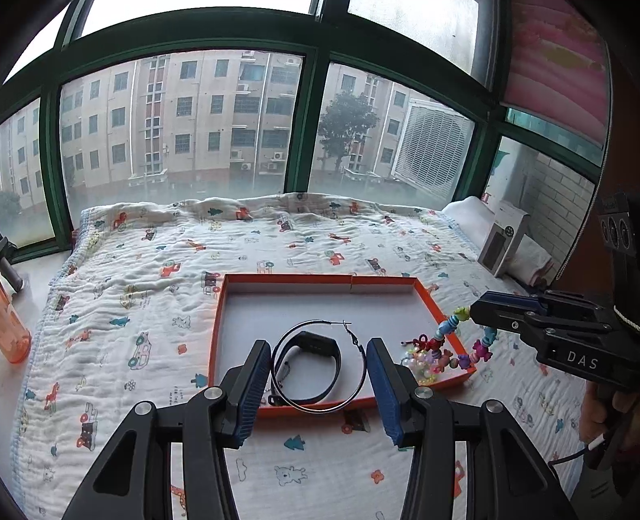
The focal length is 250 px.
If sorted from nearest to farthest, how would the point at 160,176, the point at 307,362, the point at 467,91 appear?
the point at 307,362 → the point at 160,176 → the point at 467,91

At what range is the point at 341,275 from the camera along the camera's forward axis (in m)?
0.367

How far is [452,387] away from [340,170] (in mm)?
541

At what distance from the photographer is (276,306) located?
33.0cm

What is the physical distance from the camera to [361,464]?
16.8 cm

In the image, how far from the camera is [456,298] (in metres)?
0.412

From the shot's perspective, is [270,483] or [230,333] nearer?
[270,483]

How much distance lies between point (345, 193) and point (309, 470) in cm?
61.6

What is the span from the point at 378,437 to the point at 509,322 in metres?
0.164

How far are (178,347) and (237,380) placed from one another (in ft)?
0.716

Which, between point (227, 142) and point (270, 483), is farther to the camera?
point (227, 142)

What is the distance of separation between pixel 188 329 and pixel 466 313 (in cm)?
29.9

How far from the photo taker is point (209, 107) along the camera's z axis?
1.354 feet

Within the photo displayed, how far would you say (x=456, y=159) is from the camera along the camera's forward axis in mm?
726

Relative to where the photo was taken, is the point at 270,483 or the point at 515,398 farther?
the point at 515,398

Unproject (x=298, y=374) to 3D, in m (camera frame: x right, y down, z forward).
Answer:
(-0.023, 0.123, 0.247)

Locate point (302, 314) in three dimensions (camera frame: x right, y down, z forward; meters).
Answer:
(-0.023, 0.072, 0.326)

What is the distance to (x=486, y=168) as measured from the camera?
2.339ft

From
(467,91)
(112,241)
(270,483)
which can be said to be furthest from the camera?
(467,91)

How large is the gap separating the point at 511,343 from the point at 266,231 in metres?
0.514

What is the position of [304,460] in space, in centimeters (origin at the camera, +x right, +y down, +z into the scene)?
(-1.3, 17.6, 16.7)

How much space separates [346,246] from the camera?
49.3 cm

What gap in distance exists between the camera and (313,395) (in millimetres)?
229
